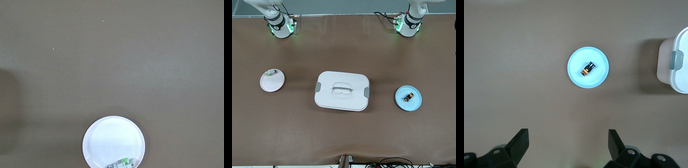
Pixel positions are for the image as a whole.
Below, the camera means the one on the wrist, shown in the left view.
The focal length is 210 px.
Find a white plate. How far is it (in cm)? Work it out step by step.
Pixel: (114, 137)
Edges: (82, 147), (144, 147)
Size in pixels = 144 − 82 = 62 px
Actual size ≈ 18.4 cm
Distance from the camera = focal length × actual size / size in pixels = 210 × 18.4 / 62 = 62.3 cm
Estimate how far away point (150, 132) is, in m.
0.64
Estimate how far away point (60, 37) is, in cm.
61.2
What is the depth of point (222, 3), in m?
0.62
